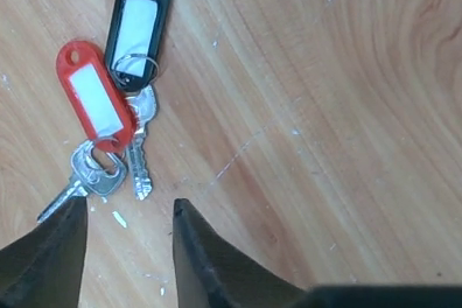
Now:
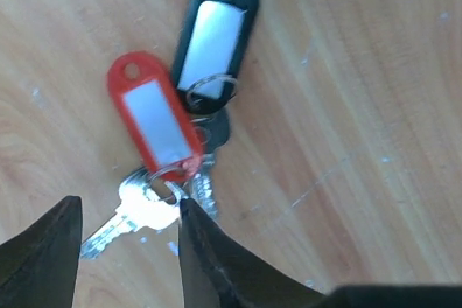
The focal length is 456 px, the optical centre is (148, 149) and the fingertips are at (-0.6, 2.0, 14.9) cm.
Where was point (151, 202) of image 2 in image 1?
[95, 171]
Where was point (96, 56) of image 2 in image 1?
[48, 45]
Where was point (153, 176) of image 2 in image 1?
[95, 148]
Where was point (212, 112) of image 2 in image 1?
[139, 89]
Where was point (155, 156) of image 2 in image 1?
[96, 130]
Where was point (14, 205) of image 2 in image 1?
out of view
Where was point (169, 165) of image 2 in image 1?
[107, 137]
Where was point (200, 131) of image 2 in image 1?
[130, 107]
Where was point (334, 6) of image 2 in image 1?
out of view
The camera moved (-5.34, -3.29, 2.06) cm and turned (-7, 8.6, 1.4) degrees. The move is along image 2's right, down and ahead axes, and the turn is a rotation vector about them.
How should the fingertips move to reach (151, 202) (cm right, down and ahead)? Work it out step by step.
Match in image 1: (95, 171)
Lens distortion: small
Corrected for the turn = (95, 171) rotated by (7, -8.6, -1.4) degrees = (24, 117)
Shift in x = 24 − 151 = -127 px
Pixels from centre = 24 − 148 = -124 px
Depth = (focal length × move right − pixels from centre × move ahead) / shift = (456 × (-5.34) − (-124) × 2.06) / (-127) = (-2435.04 − (-255.44)) / (-127) = -2179.6 / (-127) = 17.2 cm
Right of the camera = (x − centre x) × depth / focal length = (151 − 148) × 17.2 / 456 = 0.1 cm
Down from the camera = (y − centre y) × depth / focal length = (202 − 149) × 17.2 / 456 = 2.0 cm
Offset = (right, down, depth) − fingertips = (0.1, 2.0, 17.2) − (-0.6, 2.0, 14.9) = (0.7, 0.0, 2.3) cm
Between the fingers? maybe
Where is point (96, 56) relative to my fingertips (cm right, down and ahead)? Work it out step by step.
Match in image 1: (48, 45)
Lens distortion: small
Corrected for the turn = (48, 45) rotated by (7, -8.6, -1.4) degrees = (-36, -19)
Shift in x = -36 − 96 = -132 px
Pixels from centre = -36 − 148 = -184 px
Depth = (focal length × move right − pixels from centre × move ahead) / shift = (456 × (-5.34) − (-184) × 2.06) / (-132) = (-2435.04 − (-379.04)) / (-132) = -2056 / (-132) = 15.6 cm
Right of the camera = (x − centre x) × depth / focal length = (96 − 148) × 15.6 / 456 = -1.8 cm
Down from the camera = (y − centre y) × depth / focal length = (56 − 149) × 15.6 / 456 = -3.2 cm
Offset = (right, down, depth) − fingertips = (-1.8, -3.2, 15.6) − (-0.6, 2.0, 14.9) = (-1.2, -5.2, 0.7) cm
Between the fingers? no
